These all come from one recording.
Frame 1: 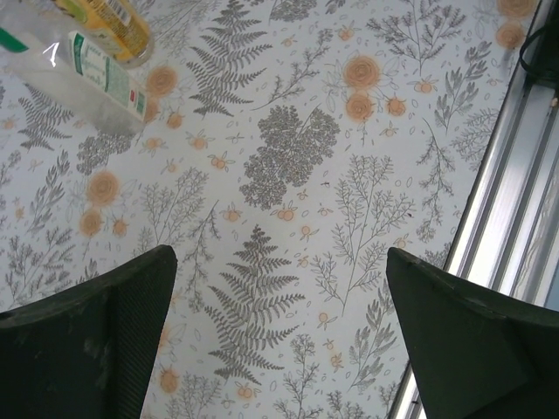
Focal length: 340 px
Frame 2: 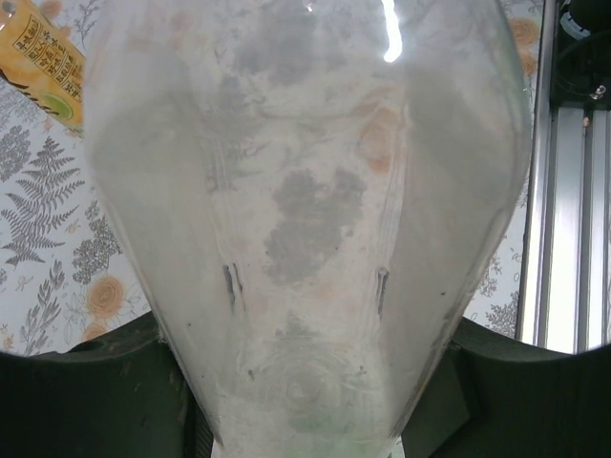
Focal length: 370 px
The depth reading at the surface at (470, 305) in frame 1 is 84 millimeters.
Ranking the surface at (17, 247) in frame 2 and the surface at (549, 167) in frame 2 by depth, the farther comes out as the surface at (17, 247) in frame 2.
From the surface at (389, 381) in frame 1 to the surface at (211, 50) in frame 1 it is 413 millimeters.
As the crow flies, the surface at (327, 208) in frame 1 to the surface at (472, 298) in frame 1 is 272 millimeters.
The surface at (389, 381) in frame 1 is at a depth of 323 millimeters.
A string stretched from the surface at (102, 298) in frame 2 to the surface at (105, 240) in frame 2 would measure 61 millimeters.
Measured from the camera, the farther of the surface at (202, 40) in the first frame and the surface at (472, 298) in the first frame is the surface at (202, 40) in the first frame.
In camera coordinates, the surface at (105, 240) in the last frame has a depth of 395 millimeters.
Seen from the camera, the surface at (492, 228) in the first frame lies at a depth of 333 millimeters.
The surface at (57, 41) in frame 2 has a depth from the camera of 299 millimeters.
